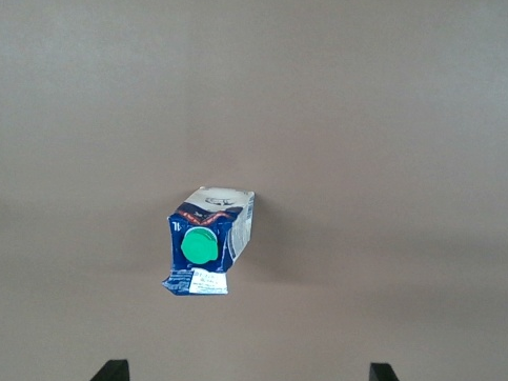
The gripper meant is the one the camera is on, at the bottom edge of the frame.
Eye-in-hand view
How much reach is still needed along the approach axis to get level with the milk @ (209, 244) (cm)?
Still 20.9 cm.
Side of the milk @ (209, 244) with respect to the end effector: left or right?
Pretty sure it's left.
